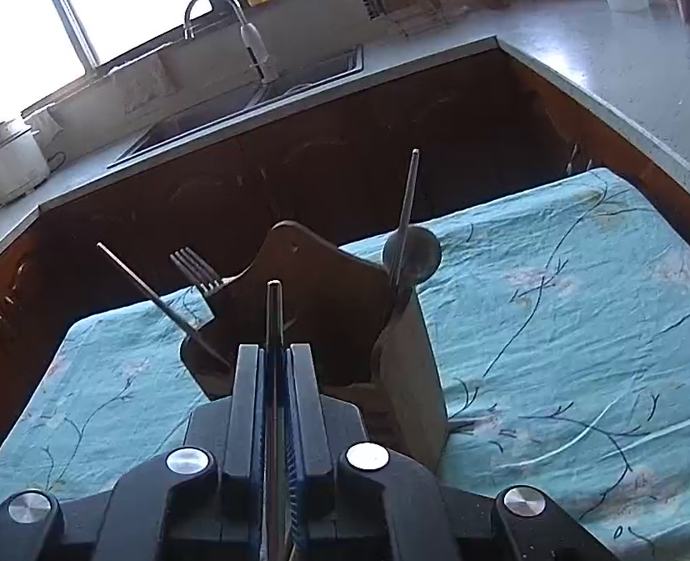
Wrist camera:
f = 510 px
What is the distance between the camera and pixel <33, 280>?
Roughly 132.9cm from the viewpoint.
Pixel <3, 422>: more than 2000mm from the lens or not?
no
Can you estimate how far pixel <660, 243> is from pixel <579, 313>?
Roughly 12.3cm.
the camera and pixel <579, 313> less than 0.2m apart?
no
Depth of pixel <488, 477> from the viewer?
Roughly 32.4cm.
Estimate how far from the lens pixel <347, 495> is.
Looks like 7.6cm.
